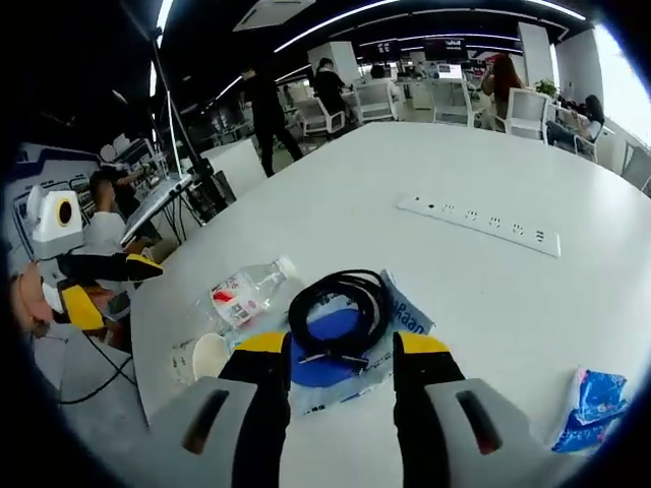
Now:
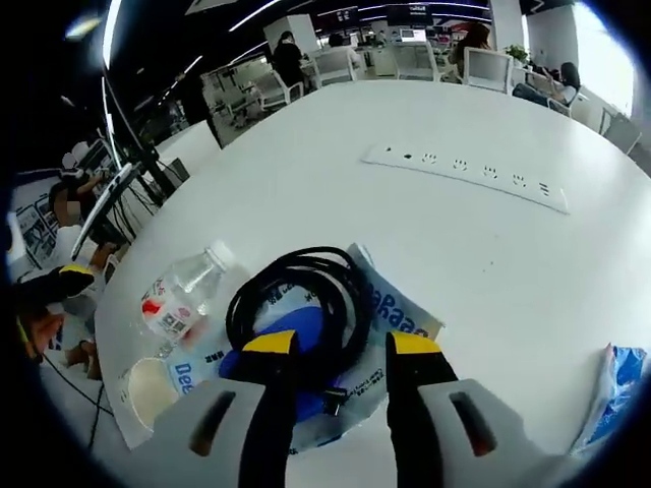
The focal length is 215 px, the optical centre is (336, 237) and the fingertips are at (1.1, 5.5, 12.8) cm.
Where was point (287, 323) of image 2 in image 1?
[329, 319]
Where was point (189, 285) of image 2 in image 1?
[258, 284]
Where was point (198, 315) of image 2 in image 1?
[260, 309]
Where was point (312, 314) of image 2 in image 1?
[349, 314]
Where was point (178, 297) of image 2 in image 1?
[249, 292]
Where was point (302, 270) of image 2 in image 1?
[346, 285]
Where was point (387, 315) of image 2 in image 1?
[400, 316]
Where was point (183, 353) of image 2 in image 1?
[241, 335]
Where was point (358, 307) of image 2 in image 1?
[382, 311]
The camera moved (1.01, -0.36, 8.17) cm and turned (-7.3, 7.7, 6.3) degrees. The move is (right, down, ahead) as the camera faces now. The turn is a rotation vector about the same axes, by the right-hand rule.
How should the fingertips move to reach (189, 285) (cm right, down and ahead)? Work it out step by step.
Match in image 1: (258, 284)
Lens distortion: too large to triangulate
Estimated depth ≈ 15.7 cm
Right of the camera ≈ -13.2 cm
Down from the camera ≈ 4.3 cm
Offset = (right, down, depth) - fingertips = (-13.2, 4.3, 15.7) - (1.1, 5.5, 12.8) = (-14.3, -1.2, 2.9) cm
Between the fingers? no
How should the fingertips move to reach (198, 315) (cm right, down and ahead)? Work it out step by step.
Match in image 1: (260, 309)
Lens distortion: too large to triangulate
Estimated depth ≈ 16.4 cm
Right of the camera ≈ -13.1 cm
Down from the camera ≈ 7.4 cm
Offset = (right, down, depth) - fingertips = (-13.1, 7.4, 16.4) - (1.1, 5.5, 12.8) = (-14.2, 1.9, 3.6) cm
Between the fingers? no
